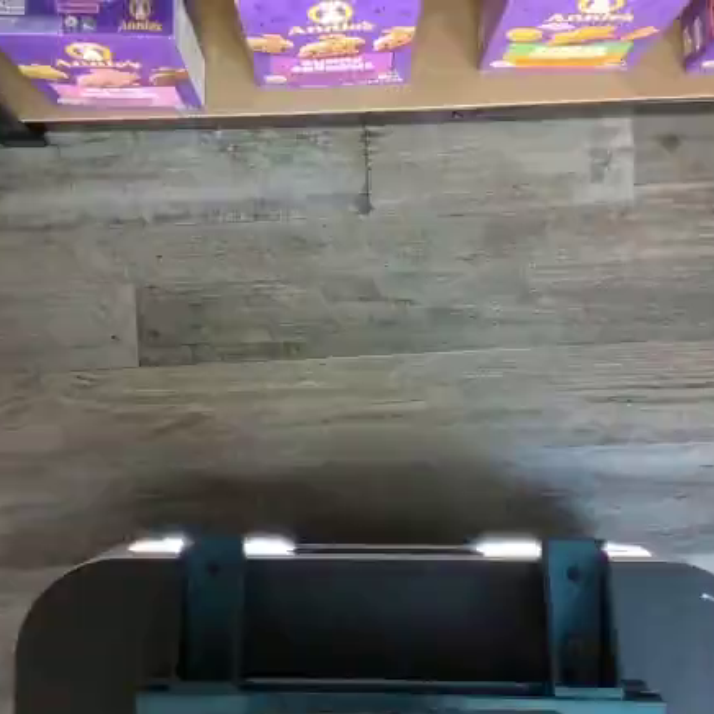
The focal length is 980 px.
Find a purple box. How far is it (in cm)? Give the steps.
Pixel: (303, 41)
Edge pixels: (248, 43), (411, 43)
Span in pixels = 411 - 248 = 163 px
Physical span ~ 13.5 cm
Distance = focal length * physical span / span in pixels = 980 * 13.5 / 163 = 81.2 cm
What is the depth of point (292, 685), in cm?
60.7
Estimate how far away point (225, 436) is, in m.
0.991
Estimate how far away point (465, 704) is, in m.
0.589
